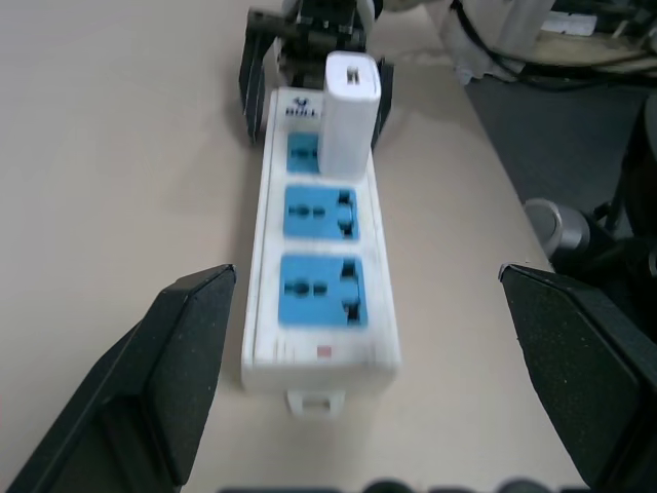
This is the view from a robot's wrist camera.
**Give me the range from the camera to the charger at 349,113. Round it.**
17 centimetres

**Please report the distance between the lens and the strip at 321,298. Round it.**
15 centimetres

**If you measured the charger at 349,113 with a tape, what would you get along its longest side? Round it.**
6 centimetres

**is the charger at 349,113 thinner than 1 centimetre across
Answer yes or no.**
no

